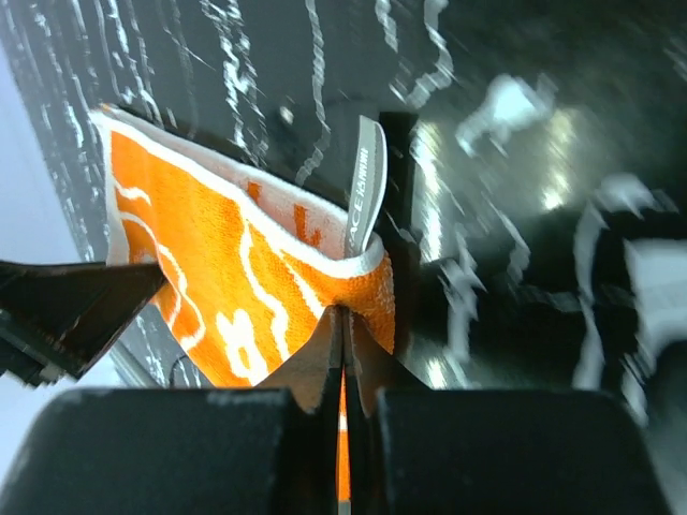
Taking depth into account, the spot at (391, 19) and the spot at (44, 327) are 24.4 cm apart.
From the spot at (477, 376) to the spot at (317, 78) it is 10.3 cm.
The estimated depth of the spot at (477, 376) from the camera is 12.3 cm.
Seen from the camera, the spot at (317, 78) lies at a depth of 13.1 cm.
In this image, the spot at (209, 82) is behind the spot at (403, 262) by roughly 4.9 cm.
From the camera's viewpoint, the closer of the spot at (391, 19) and the spot at (44, 327) is the spot at (391, 19).
